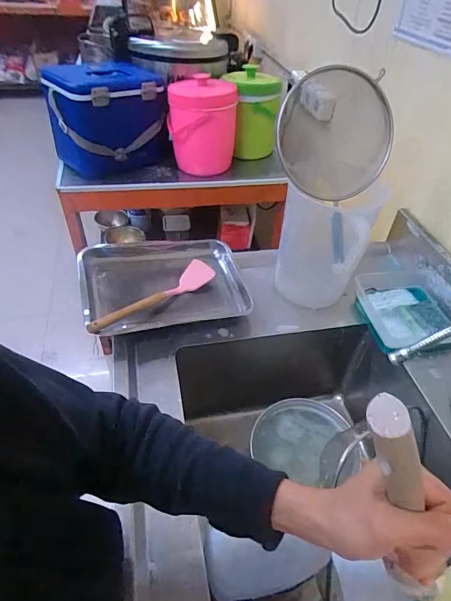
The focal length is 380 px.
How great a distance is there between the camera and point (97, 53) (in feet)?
5.276

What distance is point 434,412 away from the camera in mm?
728

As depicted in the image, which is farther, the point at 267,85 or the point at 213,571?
the point at 267,85

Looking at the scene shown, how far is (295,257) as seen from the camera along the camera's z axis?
84.0 cm

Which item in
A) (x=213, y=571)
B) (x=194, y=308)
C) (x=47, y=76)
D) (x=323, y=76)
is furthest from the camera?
(x=323, y=76)

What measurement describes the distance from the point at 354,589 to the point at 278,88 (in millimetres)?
1312

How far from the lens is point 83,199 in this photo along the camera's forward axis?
1.189m

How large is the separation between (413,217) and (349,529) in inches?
34.16

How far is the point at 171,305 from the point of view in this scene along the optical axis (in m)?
0.839

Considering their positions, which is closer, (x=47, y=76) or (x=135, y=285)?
(x=135, y=285)

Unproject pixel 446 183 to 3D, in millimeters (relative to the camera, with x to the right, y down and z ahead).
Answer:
(530, -281, 916)

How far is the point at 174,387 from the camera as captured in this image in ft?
2.415

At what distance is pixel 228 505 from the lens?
0.337m

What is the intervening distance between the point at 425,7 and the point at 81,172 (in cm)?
97.4

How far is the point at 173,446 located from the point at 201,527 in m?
0.270

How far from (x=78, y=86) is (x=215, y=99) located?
0.371 meters

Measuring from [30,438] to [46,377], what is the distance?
0.055 m

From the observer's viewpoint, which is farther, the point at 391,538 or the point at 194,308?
the point at 194,308

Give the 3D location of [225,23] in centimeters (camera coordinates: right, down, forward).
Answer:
(-0.1, -137.7, 190.2)

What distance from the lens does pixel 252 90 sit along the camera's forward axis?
1246 millimetres

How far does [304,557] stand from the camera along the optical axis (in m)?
0.566

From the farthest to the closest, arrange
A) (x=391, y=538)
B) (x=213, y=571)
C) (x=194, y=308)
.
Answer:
(x=194, y=308)
(x=213, y=571)
(x=391, y=538)

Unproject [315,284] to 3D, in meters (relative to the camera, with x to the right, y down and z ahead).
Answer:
(0.203, -0.035, 0.860)
